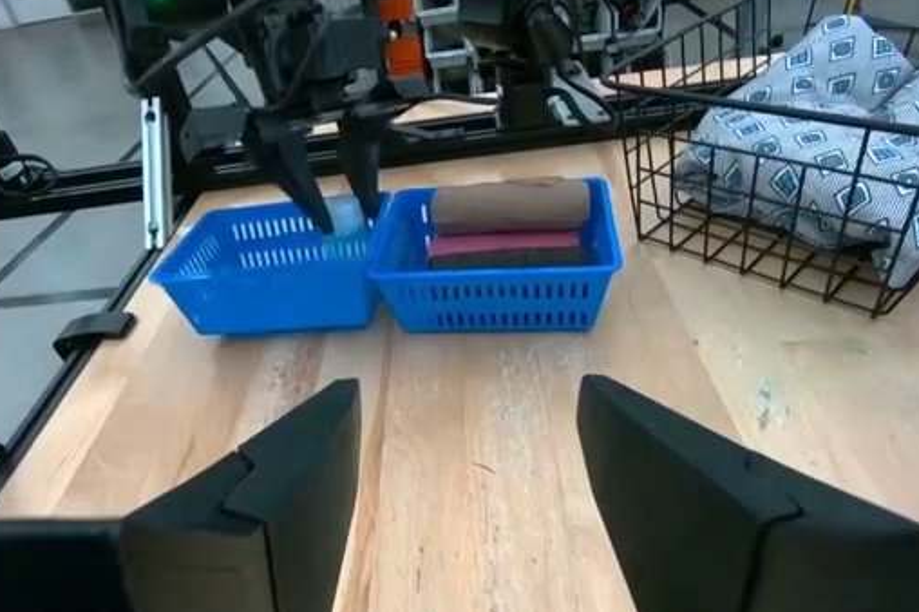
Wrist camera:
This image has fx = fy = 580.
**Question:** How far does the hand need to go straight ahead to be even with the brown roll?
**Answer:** 0.291 meters

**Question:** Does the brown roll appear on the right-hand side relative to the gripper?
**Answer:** yes

